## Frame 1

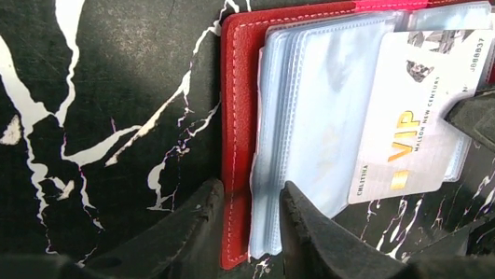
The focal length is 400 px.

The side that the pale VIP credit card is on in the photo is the right.
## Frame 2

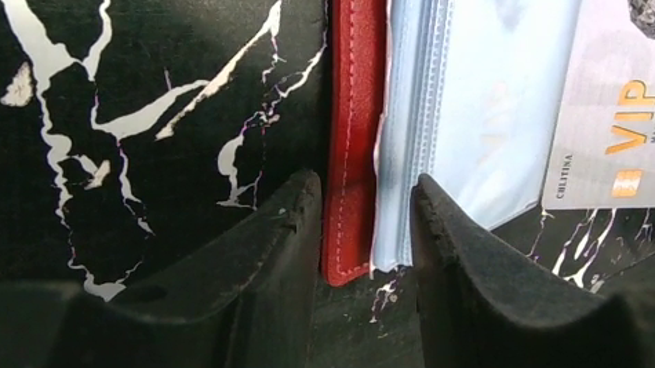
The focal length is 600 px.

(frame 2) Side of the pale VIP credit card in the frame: right.
